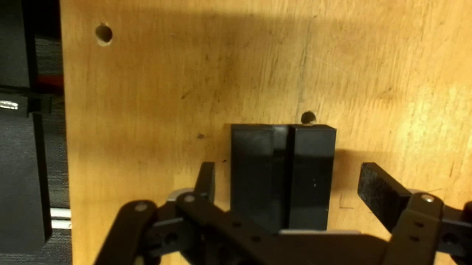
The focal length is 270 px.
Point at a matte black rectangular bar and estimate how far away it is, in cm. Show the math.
Position in the image: (315, 137)
Endpoints: (291, 176), (331, 177)
Size in the image = √((331 - 291)² + (177 - 176)²) = 40 px
Physical size ≈ 2.5 cm
Distance from the camera = focal length · physical size / size in the image = 270 · 2.5 / 40 = 16.9 cm
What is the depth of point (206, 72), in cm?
16.5
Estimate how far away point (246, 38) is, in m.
0.16
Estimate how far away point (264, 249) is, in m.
0.08
